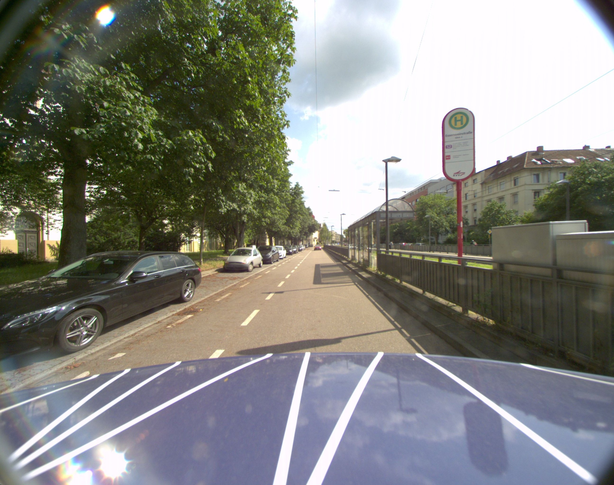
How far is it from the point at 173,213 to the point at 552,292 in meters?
21.2

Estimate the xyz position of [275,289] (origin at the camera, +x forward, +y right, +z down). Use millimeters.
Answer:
(8261, -1255, 1705)

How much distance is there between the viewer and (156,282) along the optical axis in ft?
16.6

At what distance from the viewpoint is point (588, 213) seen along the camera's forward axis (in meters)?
20.2

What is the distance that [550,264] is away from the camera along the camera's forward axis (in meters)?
2.34

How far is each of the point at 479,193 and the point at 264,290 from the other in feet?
207

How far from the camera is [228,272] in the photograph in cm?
1279

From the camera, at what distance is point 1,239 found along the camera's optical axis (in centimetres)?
1803

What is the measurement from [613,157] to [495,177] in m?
17.1

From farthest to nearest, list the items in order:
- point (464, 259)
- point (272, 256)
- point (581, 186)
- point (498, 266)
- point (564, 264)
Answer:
1. point (581, 186)
2. point (272, 256)
3. point (464, 259)
4. point (498, 266)
5. point (564, 264)

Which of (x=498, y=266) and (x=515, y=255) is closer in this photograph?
(x=515, y=255)

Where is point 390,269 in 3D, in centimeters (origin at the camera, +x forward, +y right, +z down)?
(735, 281, 84)

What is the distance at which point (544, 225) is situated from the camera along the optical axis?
25656 millimetres

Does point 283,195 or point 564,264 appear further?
point 283,195

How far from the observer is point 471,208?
54794 mm

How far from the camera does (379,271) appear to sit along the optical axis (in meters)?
8.71

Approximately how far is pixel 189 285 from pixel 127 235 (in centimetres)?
2461

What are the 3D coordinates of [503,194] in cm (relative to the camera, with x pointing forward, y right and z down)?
(4569, 4138, -1065)

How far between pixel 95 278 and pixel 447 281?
7.78 meters

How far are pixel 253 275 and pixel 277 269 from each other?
3.08 m

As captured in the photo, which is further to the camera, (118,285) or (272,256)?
(272,256)

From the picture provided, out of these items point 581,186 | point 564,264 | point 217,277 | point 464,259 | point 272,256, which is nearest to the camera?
point 564,264

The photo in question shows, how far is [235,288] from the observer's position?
8913mm
